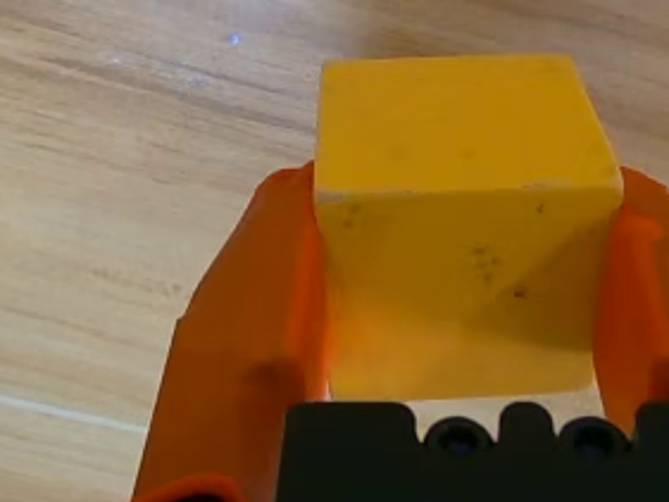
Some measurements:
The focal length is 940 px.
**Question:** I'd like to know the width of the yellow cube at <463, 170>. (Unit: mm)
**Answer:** About 39 millimeters

